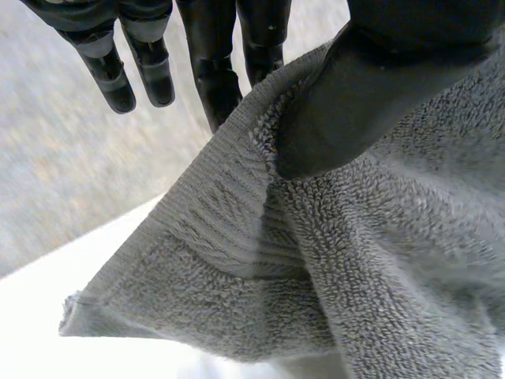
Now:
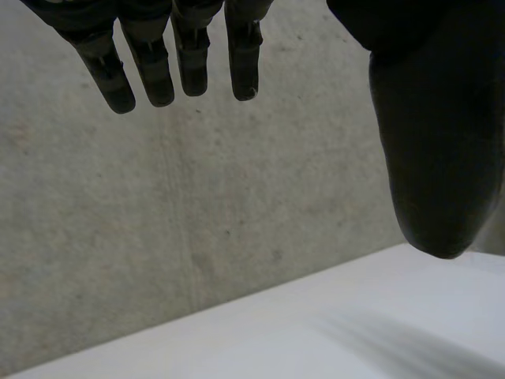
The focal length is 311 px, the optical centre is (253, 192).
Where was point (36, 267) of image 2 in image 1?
[62, 150]
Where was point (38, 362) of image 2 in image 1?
[94, 227]
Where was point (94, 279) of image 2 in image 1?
[117, 154]
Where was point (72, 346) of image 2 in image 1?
[117, 211]
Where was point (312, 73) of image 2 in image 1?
out of view
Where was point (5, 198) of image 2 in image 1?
[7, 87]
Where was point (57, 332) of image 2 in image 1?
[100, 202]
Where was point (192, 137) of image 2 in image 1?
out of view
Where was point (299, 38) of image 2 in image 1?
out of view
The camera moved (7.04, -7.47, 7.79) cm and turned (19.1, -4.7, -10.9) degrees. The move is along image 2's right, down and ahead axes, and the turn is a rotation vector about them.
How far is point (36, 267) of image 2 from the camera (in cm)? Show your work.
Match in image 1: (62, 150)
Lens distortion: small
Corrected for the turn = (62, 150) rotated by (-19.1, 4.7, 10.9) degrees = (98, 222)
Shift in x = 98 − 36 = 62 px
Pixels from centre = 98 − 253 = -155 px
Depth = (focal length × move right − pixels from centre × move ahead) / shift = (311 × 7.04 − (-155) × 7.79) / 62 = (2189.44 − (-1207.45)) / 62 = 3396.89 / 62 = 54.8 cm
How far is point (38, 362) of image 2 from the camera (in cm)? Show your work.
Match in image 1: (94, 227)
Lens distortion: small
Corrected for the turn = (94, 227) rotated by (-19.1, 4.7, 10.9) degrees = (100, 305)
Shift in x = 100 − 38 = 62 px
Pixels from centre = 100 − 253 = -153 px
Depth = (focal length × move right − pixels from centre × move ahead) / shift = (311 × 7.04 − (-153) × 7.79) / 62 = (2189.44 − (-1191.87)) / 62 = 3381.31 / 62 = 54.5 cm
